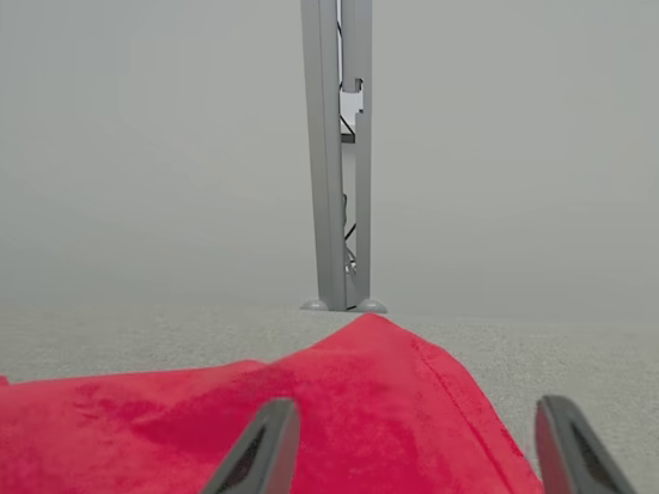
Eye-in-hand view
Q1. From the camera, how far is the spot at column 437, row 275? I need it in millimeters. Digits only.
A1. 752

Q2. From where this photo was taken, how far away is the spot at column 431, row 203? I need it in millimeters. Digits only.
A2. 721

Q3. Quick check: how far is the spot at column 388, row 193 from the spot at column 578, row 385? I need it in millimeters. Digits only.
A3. 417

